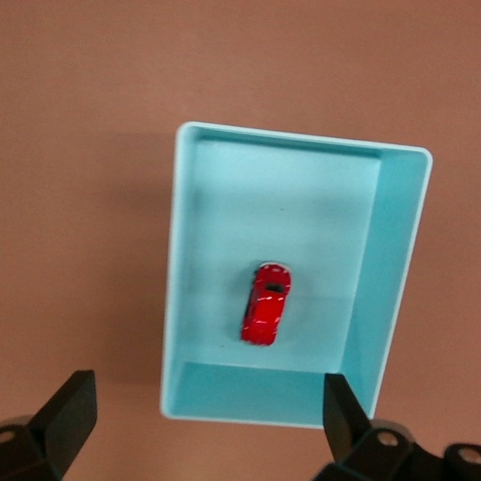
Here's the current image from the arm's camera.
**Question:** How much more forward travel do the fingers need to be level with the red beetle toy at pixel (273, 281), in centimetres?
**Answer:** 29.0 cm

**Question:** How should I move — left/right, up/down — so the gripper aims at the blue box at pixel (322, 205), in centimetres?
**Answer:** right by 11.6 cm, then up by 6.7 cm

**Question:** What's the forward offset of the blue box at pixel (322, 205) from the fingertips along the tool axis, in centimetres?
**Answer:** 32.2 cm

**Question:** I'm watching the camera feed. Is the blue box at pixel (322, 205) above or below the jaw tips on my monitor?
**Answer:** above

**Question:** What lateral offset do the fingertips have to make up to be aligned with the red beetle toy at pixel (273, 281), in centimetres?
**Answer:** right by 5.3 cm

